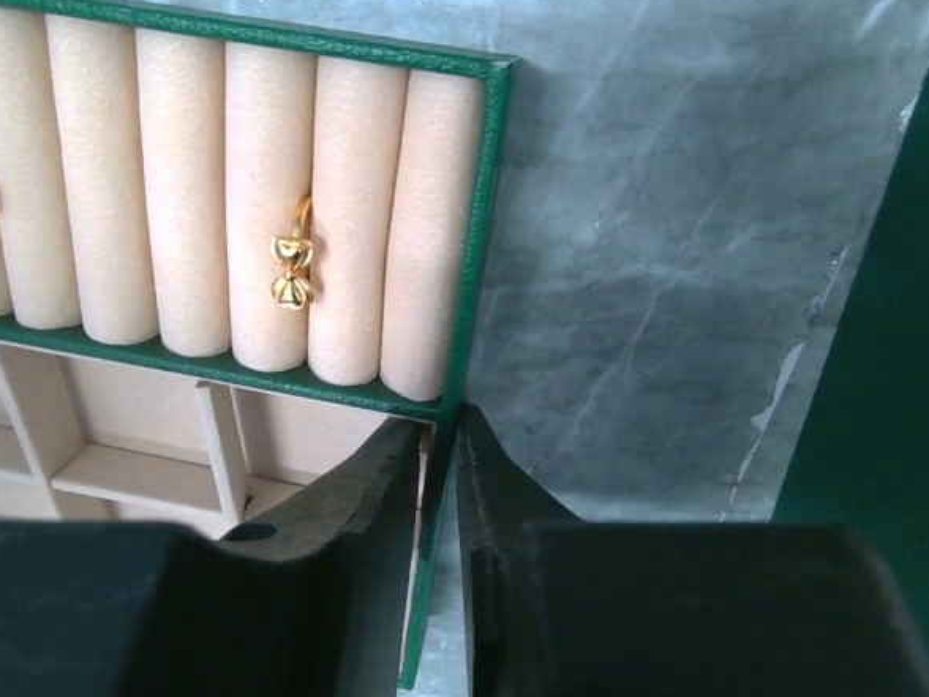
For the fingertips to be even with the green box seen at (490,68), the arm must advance 1.7 cm.
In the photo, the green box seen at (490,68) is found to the right of the gripper.
